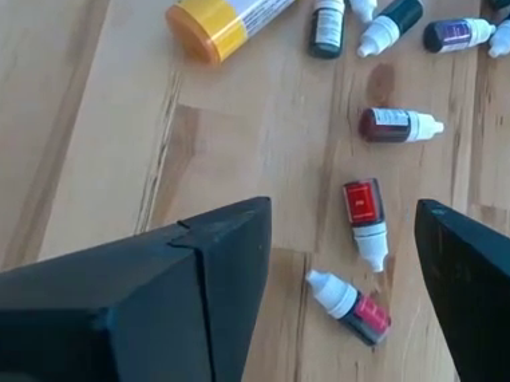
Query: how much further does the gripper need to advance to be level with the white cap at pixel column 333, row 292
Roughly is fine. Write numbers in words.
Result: Eighty millimetres.
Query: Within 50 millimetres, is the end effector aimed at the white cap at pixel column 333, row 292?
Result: No.
